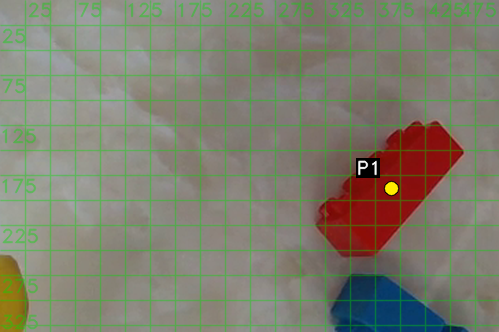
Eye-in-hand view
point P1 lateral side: Right
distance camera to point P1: 219 mm
